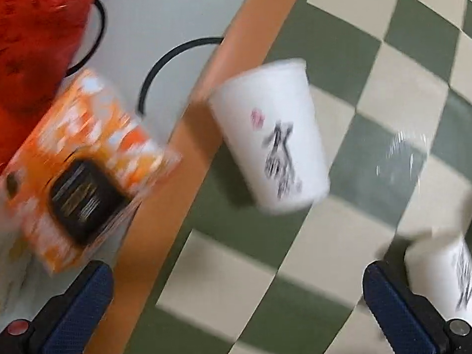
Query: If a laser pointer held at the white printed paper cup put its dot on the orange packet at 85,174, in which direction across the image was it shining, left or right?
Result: left
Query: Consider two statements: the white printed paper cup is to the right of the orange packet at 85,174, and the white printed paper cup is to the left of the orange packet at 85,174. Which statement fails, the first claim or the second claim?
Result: the second claim
